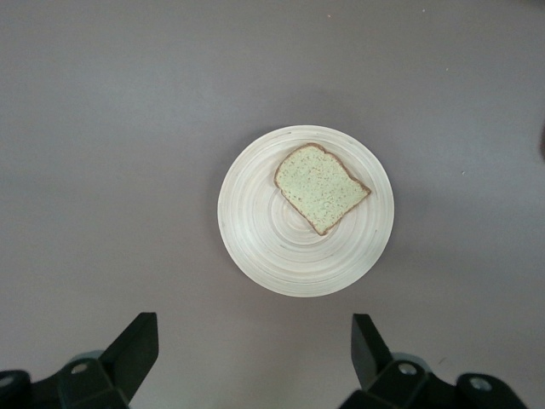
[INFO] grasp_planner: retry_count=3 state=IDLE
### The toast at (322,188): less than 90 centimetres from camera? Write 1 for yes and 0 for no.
1

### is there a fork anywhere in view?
No

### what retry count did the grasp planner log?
3

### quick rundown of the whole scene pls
A slice of bread sits on a round, pale plate with a swirled ring pattern, on a plain grey surface. Two black gripper fingers come in from the bottom left and bottom right, and neither is touching the plate.

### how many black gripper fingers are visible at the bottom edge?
Two

